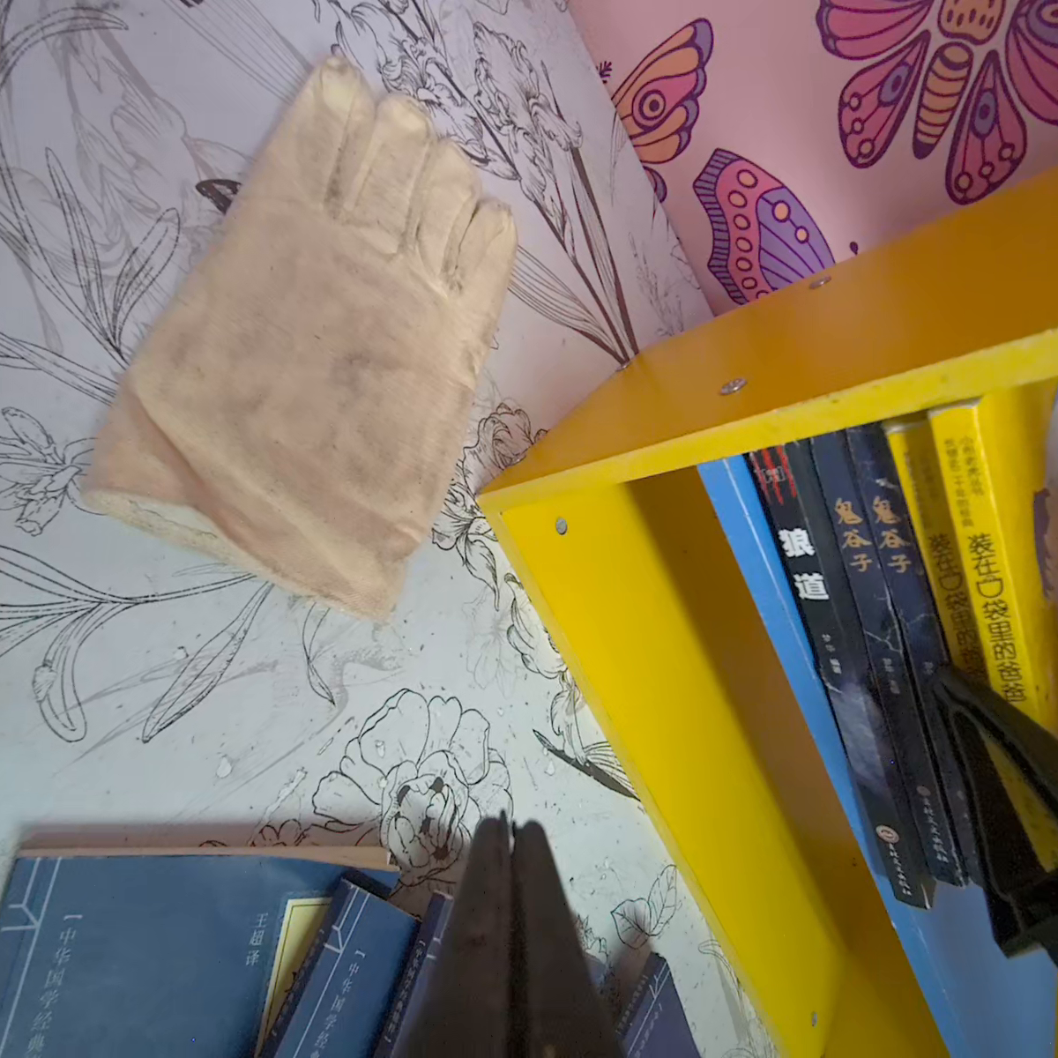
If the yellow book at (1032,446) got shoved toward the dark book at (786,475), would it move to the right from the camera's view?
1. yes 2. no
2. no
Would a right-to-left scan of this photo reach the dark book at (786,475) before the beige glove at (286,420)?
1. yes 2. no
1. yes
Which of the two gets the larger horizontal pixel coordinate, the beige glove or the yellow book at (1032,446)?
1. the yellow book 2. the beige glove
1. the yellow book
